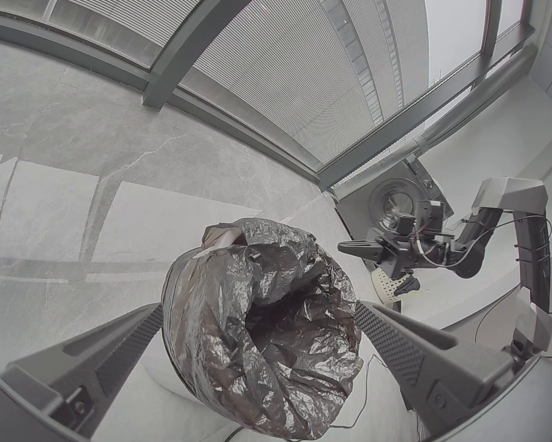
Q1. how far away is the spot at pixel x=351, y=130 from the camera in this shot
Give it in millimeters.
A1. around 1335 millimeters

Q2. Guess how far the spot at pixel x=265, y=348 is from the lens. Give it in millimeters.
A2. around 254 millimeters

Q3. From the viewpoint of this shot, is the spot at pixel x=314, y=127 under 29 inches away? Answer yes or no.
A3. no

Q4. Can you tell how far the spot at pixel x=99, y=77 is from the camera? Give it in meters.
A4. around 0.388 meters

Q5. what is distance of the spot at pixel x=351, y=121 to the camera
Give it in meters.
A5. around 1.230 meters

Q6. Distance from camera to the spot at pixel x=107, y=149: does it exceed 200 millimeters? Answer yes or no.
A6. yes

